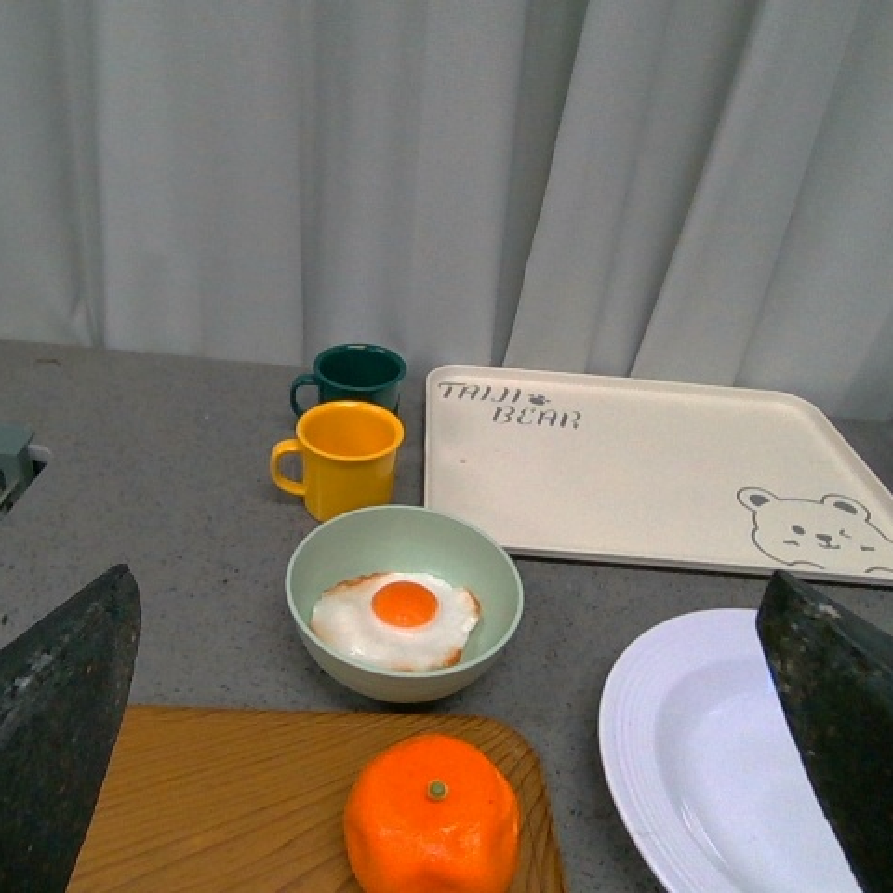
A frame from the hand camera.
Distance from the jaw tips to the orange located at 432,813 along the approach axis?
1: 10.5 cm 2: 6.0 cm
1
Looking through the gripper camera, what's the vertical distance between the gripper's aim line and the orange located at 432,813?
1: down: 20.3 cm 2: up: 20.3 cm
1
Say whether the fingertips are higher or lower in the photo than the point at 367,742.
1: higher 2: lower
1
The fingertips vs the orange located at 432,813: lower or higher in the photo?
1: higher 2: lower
1
